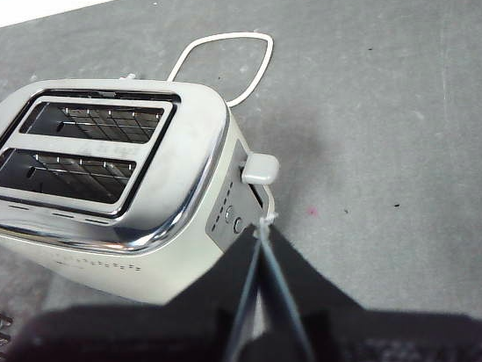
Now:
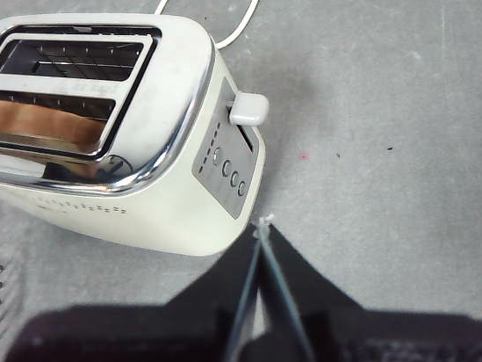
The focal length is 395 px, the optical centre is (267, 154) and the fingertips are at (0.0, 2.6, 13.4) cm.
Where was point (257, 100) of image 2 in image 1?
[267, 161]
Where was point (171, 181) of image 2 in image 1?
[186, 240]
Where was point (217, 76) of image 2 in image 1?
[231, 139]
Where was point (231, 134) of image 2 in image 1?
[243, 193]
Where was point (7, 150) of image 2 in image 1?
[29, 207]
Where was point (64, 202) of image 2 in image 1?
[81, 259]
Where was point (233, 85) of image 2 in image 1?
[245, 146]
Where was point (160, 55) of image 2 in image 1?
[179, 120]
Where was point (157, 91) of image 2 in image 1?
[175, 154]
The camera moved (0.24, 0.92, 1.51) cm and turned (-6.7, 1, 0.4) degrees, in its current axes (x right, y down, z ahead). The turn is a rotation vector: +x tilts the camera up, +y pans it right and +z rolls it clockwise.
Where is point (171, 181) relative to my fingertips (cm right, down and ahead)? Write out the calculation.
In image 1: (186, 240)
Lens distortion: small
Without the rotation = (186, 240) rotated by (6.7, -1, -0.4) degrees = (181, 193)
Parallax in y = 193 - 181 = 12 px
Pixels from centre = 193 - 154 = 39 px
Depth = (focal length * move down - pixels from centre * move ahead) / parallax = (395 * 0.92 - 39 * 1.51) / 12 = (363.4 - 58.89) / 12 = 304.51 / 12 = 25.4 cm
Right of the camera = (x - centre x) * depth / focal length = (171 - 267) * 25.4 / 395 = -6.2 cm
Down from the camera = (y - centre y) * depth / focal length = (181 - 154) * 25.4 / 395 = 1.7 cm
From the fingertips = (right, down, depth) - fingertips = (-6.2, 1.7, 25.4) - (0.0, 2.6, 13.4) = (-6.2, -0.9, 12.0) cm
Between the fingers? no
